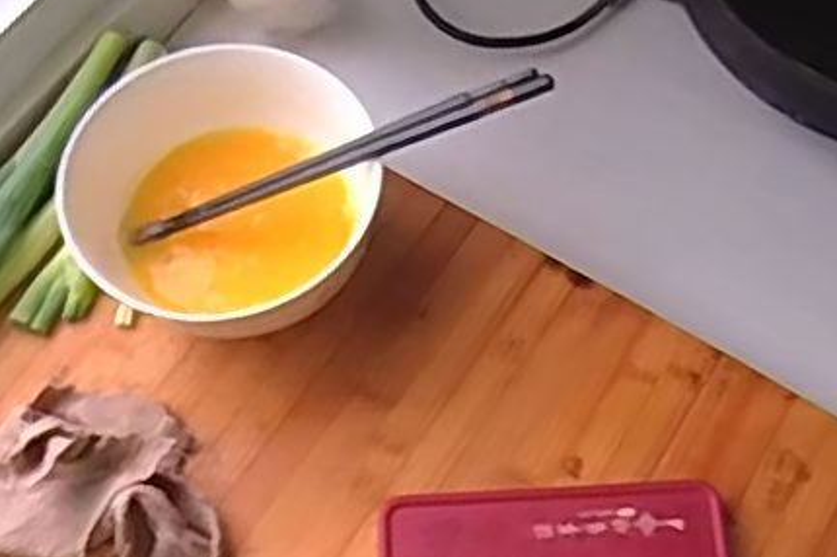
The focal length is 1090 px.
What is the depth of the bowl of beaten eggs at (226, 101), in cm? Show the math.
Edge pixels: (55, 191), (382, 191)
Physical span ≈ 16.8 cm
Span in pixels = 382 − 55 = 327 px
Depth = focal length × physical span ÷ span in pixels = 1090 × 16.8 ÷ 327 = 56.0 cm
